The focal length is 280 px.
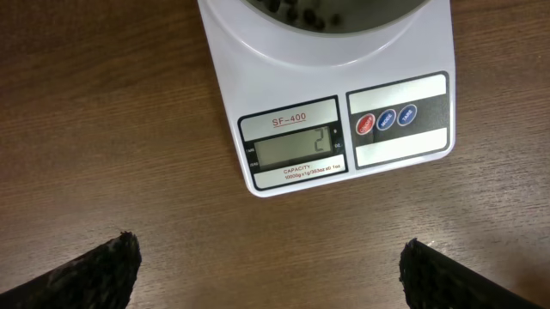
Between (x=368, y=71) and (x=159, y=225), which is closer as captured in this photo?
(x=368, y=71)

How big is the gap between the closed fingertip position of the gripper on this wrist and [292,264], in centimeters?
15.0

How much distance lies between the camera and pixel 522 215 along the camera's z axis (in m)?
0.224

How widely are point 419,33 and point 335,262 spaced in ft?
0.592

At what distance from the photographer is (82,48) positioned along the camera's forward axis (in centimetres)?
19.8

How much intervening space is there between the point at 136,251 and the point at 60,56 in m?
0.183

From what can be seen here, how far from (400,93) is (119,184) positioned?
0.218 meters

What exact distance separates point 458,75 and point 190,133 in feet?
0.666

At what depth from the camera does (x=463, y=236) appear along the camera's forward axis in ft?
0.747

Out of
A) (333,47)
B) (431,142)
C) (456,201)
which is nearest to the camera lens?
(333,47)

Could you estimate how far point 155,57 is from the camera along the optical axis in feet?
0.654

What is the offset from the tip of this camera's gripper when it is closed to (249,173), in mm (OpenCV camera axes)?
(-18, -20, 103)

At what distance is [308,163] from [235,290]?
130 millimetres

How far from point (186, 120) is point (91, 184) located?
0.303 ft

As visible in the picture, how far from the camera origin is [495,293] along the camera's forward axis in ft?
0.203

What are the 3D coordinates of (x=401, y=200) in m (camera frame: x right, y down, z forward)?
(0.100, 0.036, 0.221)

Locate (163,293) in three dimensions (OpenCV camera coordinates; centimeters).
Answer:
(-9.6, 11.9, 23.7)

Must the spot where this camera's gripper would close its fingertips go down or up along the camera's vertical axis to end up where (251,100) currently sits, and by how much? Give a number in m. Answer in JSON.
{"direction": "up", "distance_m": 0.069}

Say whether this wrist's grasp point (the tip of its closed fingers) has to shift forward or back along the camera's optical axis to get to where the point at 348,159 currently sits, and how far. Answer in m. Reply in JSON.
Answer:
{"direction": "forward", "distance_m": 0.103}

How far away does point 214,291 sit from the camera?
0.778 feet

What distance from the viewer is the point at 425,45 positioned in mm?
176

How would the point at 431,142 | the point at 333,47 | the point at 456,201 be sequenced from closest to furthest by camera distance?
the point at 333,47 → the point at 431,142 → the point at 456,201

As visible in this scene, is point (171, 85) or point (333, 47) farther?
point (171, 85)

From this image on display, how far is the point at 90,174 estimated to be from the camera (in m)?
0.216

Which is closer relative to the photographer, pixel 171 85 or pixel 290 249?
pixel 171 85

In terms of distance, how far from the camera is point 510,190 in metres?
0.220

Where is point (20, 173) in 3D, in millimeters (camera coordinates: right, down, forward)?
(-200, 15, 216)
